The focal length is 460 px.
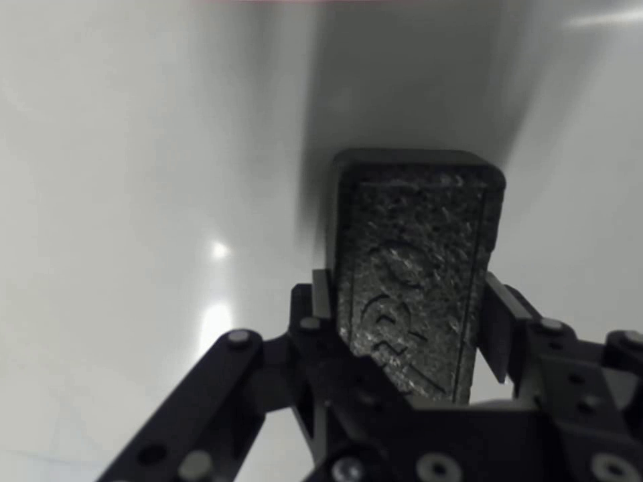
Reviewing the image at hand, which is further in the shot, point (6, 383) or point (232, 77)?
point (6, 383)

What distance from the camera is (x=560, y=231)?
0.618 ft

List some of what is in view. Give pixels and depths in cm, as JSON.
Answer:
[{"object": "black block-shaped eraser", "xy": [414, 221], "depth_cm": 13.8}]

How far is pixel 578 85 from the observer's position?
0.17 metres

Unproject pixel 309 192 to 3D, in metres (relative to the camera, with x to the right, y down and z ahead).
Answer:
(-0.004, -0.018, 0.170)

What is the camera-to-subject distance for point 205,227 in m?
0.17

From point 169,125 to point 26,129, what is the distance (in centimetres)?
4.6

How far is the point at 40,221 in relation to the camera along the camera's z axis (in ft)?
0.53

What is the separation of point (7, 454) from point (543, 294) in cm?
24.4

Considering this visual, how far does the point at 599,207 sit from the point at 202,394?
0.556 feet

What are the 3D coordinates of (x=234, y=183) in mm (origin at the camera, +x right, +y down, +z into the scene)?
(-31, -21, 165)

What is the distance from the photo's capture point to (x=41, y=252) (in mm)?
164

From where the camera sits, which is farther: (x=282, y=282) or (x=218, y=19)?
(x=282, y=282)

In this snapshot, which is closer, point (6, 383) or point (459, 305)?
point (459, 305)

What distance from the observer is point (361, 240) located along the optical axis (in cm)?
13.9

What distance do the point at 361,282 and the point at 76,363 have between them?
12.6cm

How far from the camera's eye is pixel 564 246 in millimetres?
191

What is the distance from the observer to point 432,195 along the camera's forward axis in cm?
13.6
